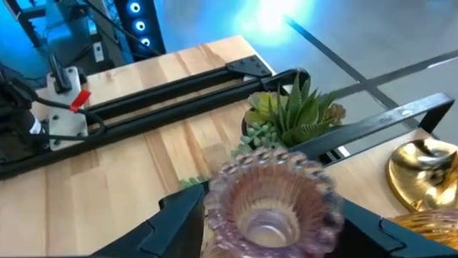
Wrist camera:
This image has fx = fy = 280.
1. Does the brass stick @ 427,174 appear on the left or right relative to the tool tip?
Right, judging by the image.
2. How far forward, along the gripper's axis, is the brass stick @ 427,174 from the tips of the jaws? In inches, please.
2.2 in from the fingertips.
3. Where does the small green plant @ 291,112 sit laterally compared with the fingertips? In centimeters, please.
Should be 4.9 cm to the right.
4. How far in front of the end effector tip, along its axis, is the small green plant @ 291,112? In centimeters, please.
Something like 19.3 cm.
